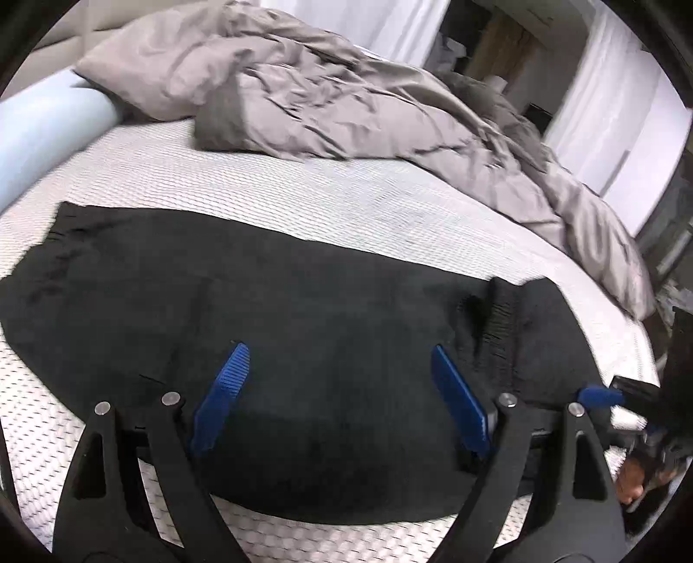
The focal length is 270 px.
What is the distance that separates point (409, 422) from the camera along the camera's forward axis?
0.520 ft

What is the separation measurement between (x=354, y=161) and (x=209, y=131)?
290 mm

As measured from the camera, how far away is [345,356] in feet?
0.603

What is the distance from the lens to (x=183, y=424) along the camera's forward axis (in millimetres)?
61

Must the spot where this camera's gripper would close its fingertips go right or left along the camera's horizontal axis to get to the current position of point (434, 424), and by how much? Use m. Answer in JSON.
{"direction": "right", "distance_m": 0.067}

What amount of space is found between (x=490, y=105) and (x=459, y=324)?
2.586ft

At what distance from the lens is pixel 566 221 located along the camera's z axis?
55.9cm

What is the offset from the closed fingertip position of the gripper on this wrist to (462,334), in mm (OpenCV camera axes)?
(116, 21, 100)

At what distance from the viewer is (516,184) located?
588mm

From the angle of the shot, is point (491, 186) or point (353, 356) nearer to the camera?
point (353, 356)

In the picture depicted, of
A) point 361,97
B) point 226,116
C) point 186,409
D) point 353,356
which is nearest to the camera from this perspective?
point 186,409

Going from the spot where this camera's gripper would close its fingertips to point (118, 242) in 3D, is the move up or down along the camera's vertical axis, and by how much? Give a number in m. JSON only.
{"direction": "up", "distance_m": 0.065}

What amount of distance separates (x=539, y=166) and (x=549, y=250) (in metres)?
0.253

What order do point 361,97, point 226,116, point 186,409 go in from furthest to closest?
point 361,97 > point 226,116 > point 186,409

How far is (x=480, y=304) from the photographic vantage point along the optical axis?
0.263 m

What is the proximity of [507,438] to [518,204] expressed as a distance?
0.709 metres

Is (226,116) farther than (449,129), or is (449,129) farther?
(449,129)

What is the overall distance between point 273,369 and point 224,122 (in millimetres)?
416

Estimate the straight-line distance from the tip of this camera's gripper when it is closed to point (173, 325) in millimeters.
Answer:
122

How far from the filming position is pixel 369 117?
1.686 feet

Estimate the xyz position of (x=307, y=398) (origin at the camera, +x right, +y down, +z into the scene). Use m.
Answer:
(-0.021, 0.077, 0.155)

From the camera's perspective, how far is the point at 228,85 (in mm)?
379

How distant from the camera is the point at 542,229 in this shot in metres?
0.578

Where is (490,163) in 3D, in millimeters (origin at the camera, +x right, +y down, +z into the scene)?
(409, -303, 601)

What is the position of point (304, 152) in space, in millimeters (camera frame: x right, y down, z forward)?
(-67, -229, 461)

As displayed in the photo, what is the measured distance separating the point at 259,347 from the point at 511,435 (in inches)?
6.16
